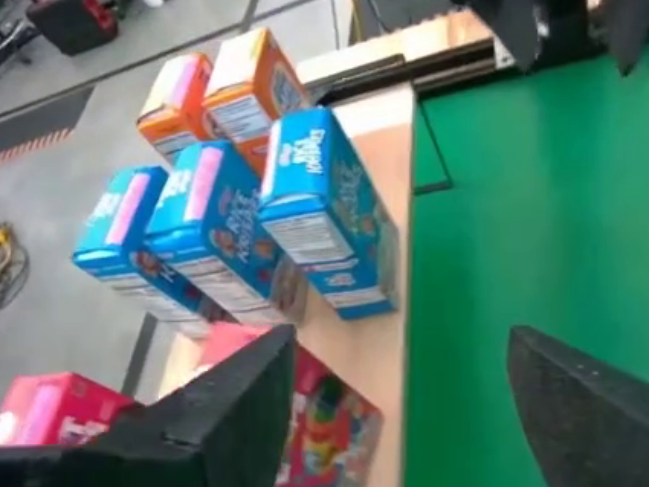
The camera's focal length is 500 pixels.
**Question:** What's the approach-axis offset to the red box at [60, 408] from the fingertips? Report lengths in m. Round it. Answer in JSON.
**Answer:** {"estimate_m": 0.11}

**Question:** How far do I need to slide sideways to line up with the orange box at [176, 124]? Report lengths in m. Round it. Answer in JSON. Positive means right.
**Answer:** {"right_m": -0.14}

**Question:** Gripper-frame vertical error to the red box at [60, 408]? Report lengths in m. Round it. Answer in JSON. Use signs: + is down.
**Answer:** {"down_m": 0.10}

**Question:** Project the fingertip-to-orange box at [176, 124] vector onto the approach axis: how long is it? Report lengths in m. Round it. Answer in JSON.
**Answer:** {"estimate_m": 0.27}

**Question:** Need the left-right offset of the blue box at [206, 237] wrt the fingertips. Report lengths in m. Round it. Answer in JSON. Use signs: + is right.
**Answer:** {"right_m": -0.10}

**Question:** If the gripper moves 0.3 m in the direction it points, is it still short of the blue box at [206, 237], or not? Answer in JSON.
**Answer:** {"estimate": false}

**Question:** L/R offset to the red box at [60, 408] from the tips? Report lengths in m. Round it. Answer in JSON. Count right as positive.
**Answer:** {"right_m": -0.16}

